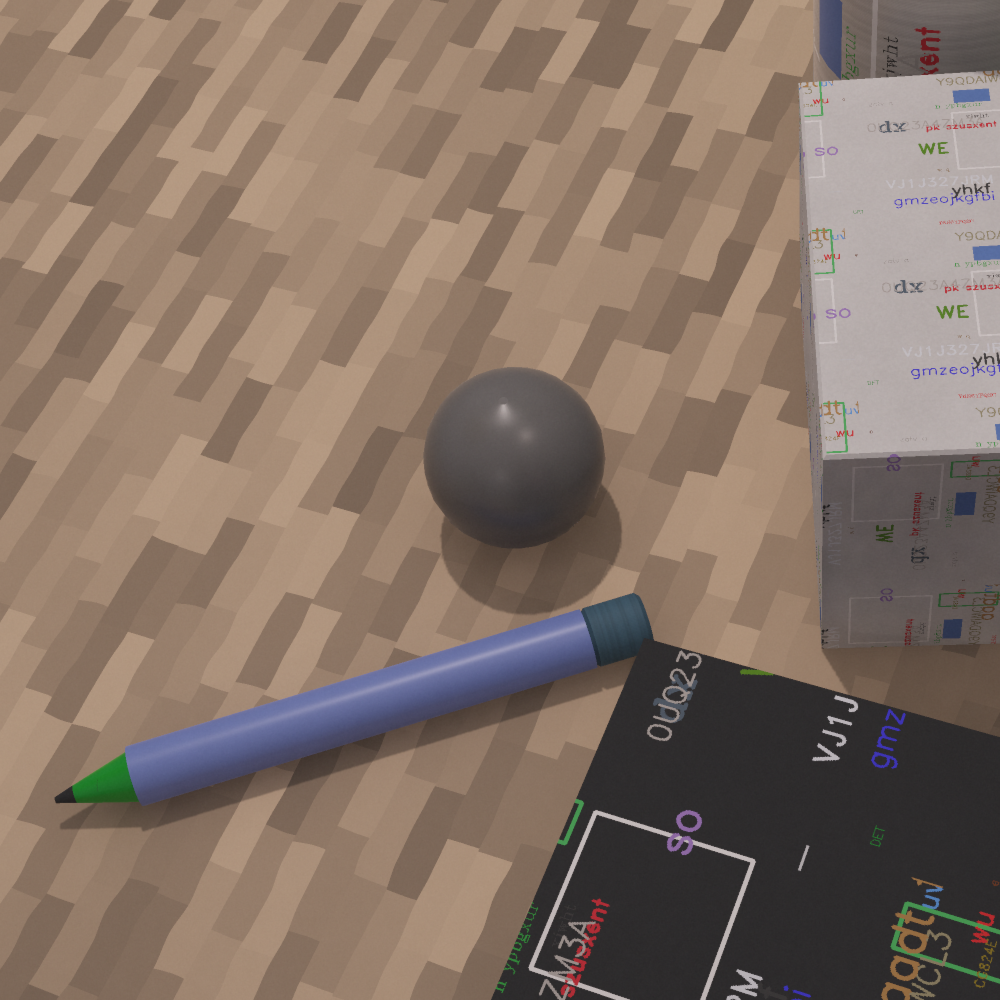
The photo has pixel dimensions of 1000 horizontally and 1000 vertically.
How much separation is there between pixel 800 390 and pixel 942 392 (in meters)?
0.10

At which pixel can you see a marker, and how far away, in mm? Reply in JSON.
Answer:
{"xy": [368, 704], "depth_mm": 485}

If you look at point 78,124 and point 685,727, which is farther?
point 78,124

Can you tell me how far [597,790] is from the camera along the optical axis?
0.45 metres

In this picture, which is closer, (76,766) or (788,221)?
(76,766)

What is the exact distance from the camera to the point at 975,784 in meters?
0.44

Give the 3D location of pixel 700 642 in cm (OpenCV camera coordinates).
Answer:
(4.9, 3.5, 50.0)

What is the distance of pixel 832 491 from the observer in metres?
0.44

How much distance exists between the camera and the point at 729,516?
521 millimetres

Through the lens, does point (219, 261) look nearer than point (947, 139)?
No

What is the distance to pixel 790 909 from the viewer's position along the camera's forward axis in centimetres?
43.2

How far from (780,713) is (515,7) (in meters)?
0.28

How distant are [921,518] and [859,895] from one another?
0.272 feet

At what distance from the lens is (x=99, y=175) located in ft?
2.05

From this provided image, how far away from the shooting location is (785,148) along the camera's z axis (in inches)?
23.42

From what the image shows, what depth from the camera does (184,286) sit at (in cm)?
59.2

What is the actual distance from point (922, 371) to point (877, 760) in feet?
0.28

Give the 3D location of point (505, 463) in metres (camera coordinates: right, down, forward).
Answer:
(0.001, -0.009, 0.489)
